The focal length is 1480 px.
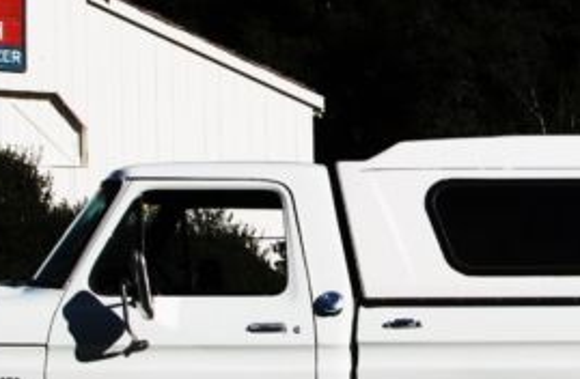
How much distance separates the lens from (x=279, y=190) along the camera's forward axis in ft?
21.0

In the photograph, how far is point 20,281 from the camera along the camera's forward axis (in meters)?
6.81

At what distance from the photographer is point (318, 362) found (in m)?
6.12

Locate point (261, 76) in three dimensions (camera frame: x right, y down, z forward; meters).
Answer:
(-0.37, -1.50, 19.59)

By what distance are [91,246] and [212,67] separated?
13.0 metres

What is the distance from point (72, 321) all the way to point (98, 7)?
12763 mm

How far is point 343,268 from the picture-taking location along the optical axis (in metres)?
6.26

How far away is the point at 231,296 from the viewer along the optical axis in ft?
20.7

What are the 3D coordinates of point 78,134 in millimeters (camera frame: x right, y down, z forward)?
(-2608, -677, 18370)

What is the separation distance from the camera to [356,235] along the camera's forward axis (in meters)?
6.28

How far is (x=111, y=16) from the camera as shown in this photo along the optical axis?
18657 mm

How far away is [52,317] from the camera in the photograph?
624 cm

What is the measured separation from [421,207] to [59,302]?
159cm

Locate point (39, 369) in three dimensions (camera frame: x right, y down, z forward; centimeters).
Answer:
(-104, 75, 619)

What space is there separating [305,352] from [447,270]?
695 mm

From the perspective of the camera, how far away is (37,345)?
6.20 metres
